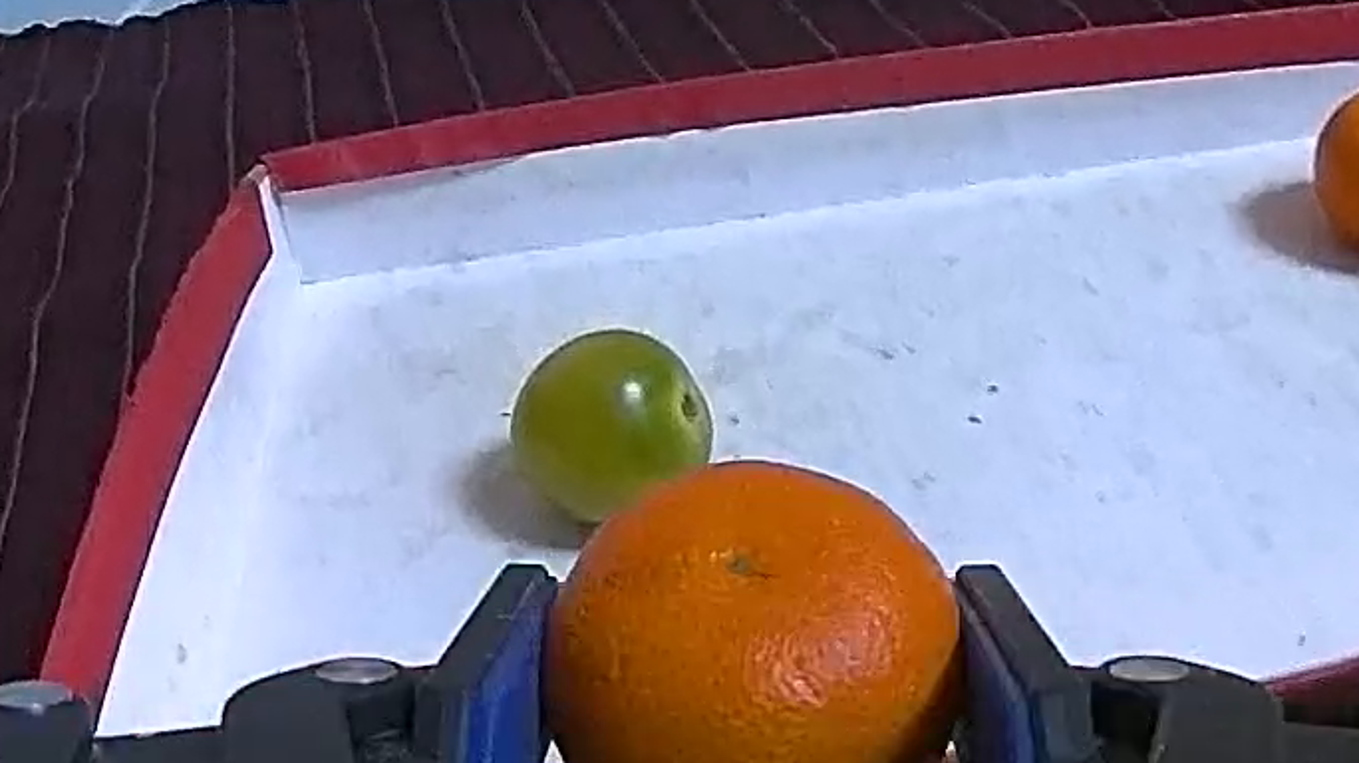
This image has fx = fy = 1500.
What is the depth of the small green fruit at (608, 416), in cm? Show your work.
Actual size ≈ 3.5 cm
Edge pixels: (515, 472), (689, 369)
Size in pixels = √((689 - 515)² + (472 - 369)²) = 202 px
Distance = focal length × actual size / size in pixels = 1500 × 3.5 / 202 = 26.0 cm
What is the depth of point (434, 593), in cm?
25.1
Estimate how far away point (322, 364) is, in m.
0.311
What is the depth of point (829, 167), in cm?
34.4
